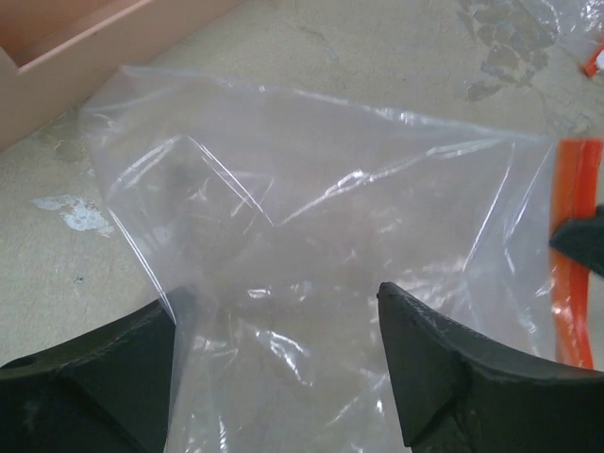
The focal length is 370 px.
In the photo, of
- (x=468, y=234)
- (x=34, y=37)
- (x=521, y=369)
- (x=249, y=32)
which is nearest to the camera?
(x=521, y=369)

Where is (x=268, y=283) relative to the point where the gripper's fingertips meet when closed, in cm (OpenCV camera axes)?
(-1.4, 0.6, 6.1)

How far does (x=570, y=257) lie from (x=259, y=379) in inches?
6.22

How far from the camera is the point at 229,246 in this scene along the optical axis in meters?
0.206

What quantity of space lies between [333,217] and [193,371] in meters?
0.116

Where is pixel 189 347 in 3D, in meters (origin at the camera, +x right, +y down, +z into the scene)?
(-0.062, 0.062, 0.193)

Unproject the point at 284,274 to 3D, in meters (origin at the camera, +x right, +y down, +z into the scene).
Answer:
(-0.013, 0.026, 0.212)

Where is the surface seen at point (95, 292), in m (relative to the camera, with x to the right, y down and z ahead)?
(-0.107, 0.032, 0.184)

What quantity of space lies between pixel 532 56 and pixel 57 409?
0.361 metres

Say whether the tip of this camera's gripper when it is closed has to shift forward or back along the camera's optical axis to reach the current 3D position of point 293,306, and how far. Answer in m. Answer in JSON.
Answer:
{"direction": "forward", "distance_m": 0.063}

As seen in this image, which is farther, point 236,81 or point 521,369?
point 236,81

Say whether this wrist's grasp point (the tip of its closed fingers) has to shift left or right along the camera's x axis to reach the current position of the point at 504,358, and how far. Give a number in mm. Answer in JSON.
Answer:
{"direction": "right", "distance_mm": 49}

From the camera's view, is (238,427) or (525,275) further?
(525,275)

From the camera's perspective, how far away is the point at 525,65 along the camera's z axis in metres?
0.286

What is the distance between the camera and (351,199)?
0.754 feet

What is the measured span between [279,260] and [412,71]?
0.163 m

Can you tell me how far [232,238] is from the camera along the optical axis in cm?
20.7

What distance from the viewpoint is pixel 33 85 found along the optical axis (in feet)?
0.525

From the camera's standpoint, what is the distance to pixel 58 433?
6.8cm

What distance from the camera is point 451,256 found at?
0.244 m

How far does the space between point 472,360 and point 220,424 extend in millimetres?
161

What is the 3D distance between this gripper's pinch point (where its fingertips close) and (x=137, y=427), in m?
0.069

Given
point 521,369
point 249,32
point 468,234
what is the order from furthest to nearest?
point 468,234 → point 249,32 → point 521,369

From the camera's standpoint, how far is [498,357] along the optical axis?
75mm

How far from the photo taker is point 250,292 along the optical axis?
20.5 centimetres

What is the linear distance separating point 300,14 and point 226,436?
256 millimetres

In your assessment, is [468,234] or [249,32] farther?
[468,234]
